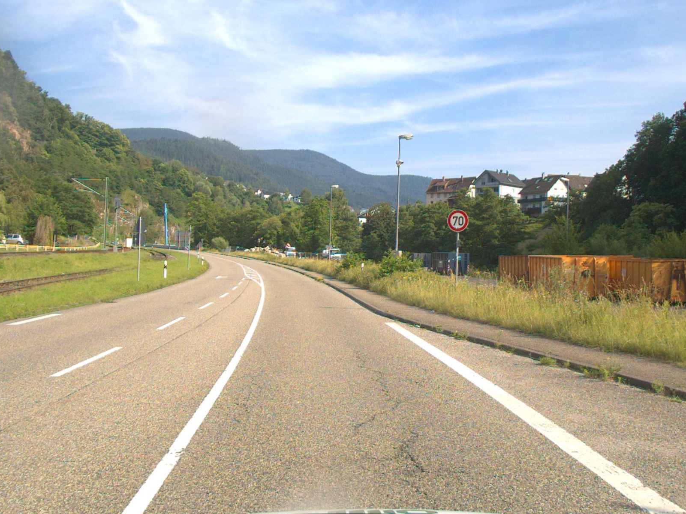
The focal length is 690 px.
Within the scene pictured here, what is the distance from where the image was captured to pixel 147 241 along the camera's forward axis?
110 ft

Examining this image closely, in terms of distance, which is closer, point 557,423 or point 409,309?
point 557,423

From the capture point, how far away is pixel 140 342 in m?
13.3

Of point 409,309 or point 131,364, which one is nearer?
point 131,364

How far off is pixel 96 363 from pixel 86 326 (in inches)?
258

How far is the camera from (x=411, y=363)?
34.9 ft

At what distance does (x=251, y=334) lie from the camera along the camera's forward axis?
14839mm

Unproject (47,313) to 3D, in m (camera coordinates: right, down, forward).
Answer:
(-8.22, 1.49, 19.30)

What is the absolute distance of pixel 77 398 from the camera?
7968 mm

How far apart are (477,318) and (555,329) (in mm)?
3423

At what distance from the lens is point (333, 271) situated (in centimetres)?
4991

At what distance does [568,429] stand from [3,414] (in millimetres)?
5607

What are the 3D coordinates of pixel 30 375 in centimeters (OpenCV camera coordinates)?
(-426, 155, 946)

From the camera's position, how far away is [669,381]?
852cm

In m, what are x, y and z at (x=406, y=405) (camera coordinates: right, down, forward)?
(0.69, 1.54, 7.51)

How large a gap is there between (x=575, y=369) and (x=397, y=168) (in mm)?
30078

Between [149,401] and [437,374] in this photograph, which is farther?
[437,374]

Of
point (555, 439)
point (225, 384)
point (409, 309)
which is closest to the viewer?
point (555, 439)

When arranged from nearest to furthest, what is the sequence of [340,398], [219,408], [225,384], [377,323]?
[219,408], [340,398], [225,384], [377,323]

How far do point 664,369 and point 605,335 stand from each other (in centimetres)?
222

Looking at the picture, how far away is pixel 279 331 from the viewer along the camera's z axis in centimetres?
1555

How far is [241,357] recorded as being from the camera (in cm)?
1130

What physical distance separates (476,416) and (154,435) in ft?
10.3
